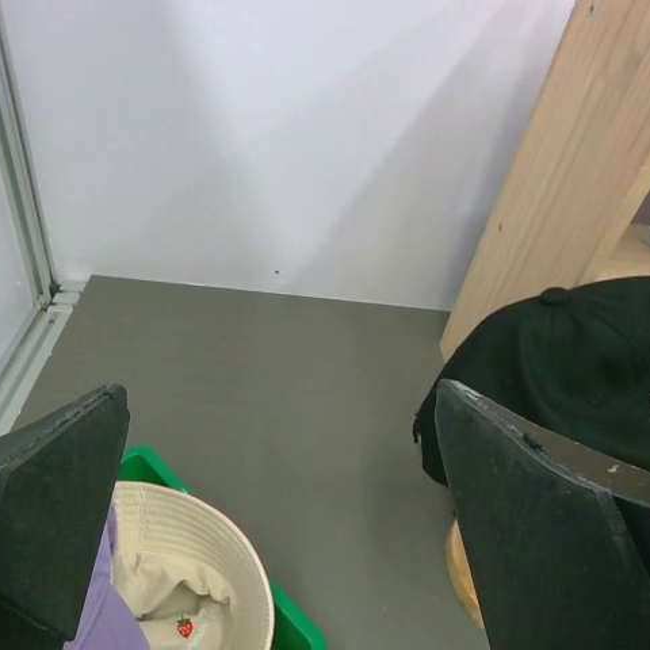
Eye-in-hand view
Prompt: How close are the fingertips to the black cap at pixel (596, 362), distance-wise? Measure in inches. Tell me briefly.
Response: 10.8 inches.

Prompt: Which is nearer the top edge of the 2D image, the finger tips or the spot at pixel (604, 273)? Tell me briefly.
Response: The spot at pixel (604, 273) is closer to the top edge than the finger tips.

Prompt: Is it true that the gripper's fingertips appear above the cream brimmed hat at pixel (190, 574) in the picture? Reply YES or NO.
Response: YES.

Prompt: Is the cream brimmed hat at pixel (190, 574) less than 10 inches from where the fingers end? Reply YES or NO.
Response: NO

